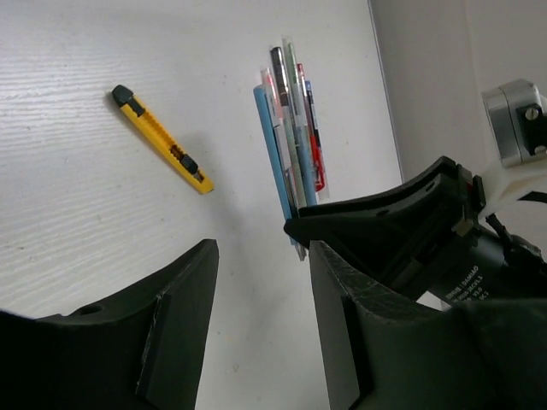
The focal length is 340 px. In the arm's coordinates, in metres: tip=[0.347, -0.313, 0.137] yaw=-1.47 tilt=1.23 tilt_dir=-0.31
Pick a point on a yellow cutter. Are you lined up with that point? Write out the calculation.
Yellow cutter: pixel (130, 104)
Going straight down, the gripper lands at: (132, 252)
Error right in the picture ≈ -0.015 m
Error up in the picture ≈ 0.098 m
Picture right, in the arm's axes = (cos(yaw), sin(yaw)) = (cos(-1.47), sin(-1.47)) = (0.101, -0.995)
Picture up, in the arm's axes = (-sin(yaw), cos(yaw)) = (0.995, 0.101)
Move = error right · picture right + error up · picture up = -0.015 · (0.101, -0.995) + 0.098 · (0.995, 0.101) = (0.096, 0.025) m
New position = tip + move = (0.347, -0.313) + (0.096, 0.025) = (0.443, -0.288) m
Length of the move = √(0.096² + 0.025²) = 0.099 m
Lined up (within 0.02 m)? 0.099 ≥ 0.02, so no
